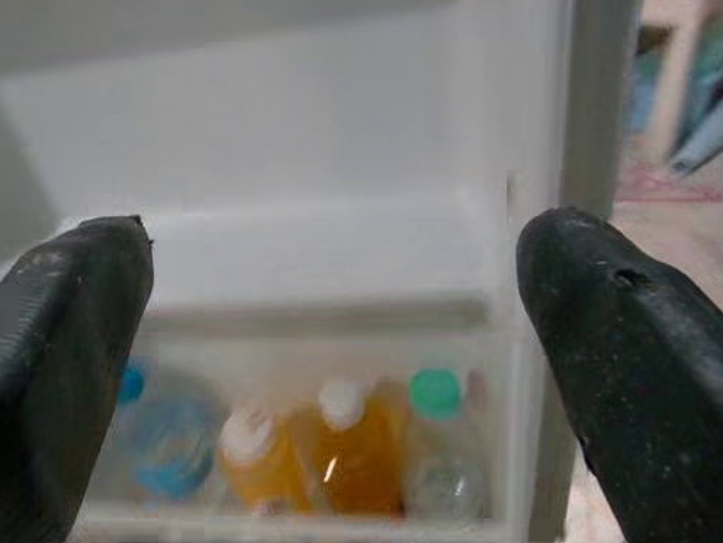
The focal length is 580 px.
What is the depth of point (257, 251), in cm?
32.4
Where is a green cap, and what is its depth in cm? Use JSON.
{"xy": [434, 389], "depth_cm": 36.0}
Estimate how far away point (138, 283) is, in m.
0.094
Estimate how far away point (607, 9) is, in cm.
17.3
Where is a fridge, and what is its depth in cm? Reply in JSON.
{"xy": [337, 74], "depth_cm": 29.5}
